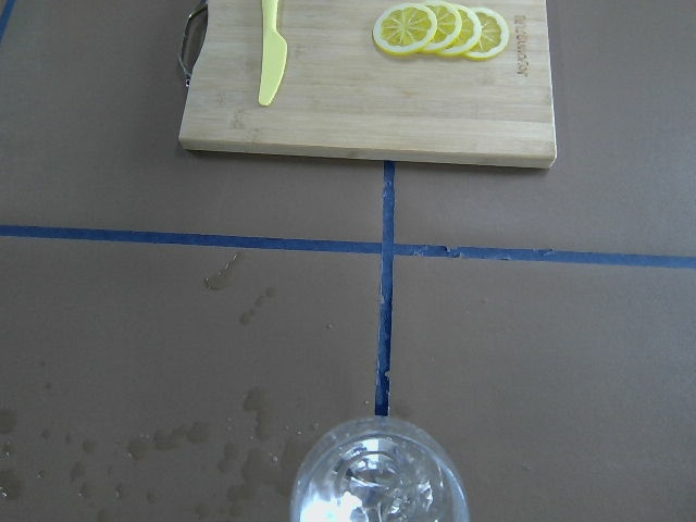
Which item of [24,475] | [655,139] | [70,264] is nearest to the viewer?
[24,475]

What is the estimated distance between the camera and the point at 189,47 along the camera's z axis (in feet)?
1.617

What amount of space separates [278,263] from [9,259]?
0.231 m

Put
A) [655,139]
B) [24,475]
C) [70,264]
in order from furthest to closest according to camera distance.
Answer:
[655,139]
[70,264]
[24,475]

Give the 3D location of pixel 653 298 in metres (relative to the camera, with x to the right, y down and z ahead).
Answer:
(0.245, 0.032, 0.406)

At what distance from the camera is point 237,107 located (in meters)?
0.451

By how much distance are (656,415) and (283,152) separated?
0.366 metres

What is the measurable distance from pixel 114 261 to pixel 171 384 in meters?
0.118

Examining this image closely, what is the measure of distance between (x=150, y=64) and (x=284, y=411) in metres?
0.355

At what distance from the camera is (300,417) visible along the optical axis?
0.381m

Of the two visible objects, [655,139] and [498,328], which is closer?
[498,328]

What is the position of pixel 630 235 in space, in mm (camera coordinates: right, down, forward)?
(237, -20, 424)

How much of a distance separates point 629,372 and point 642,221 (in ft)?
0.428

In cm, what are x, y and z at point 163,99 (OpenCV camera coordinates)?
(-17.6, -15.2, 47.7)

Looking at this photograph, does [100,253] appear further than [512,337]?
Yes

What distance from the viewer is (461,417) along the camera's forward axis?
1.244 ft

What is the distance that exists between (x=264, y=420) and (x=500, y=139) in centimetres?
30.3

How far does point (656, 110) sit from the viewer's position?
1.518 ft

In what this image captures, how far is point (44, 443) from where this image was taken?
379 millimetres

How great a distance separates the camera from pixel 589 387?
1.262 ft

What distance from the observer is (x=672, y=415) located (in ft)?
1.235

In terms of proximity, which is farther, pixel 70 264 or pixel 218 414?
pixel 70 264

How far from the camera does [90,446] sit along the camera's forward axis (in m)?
0.377
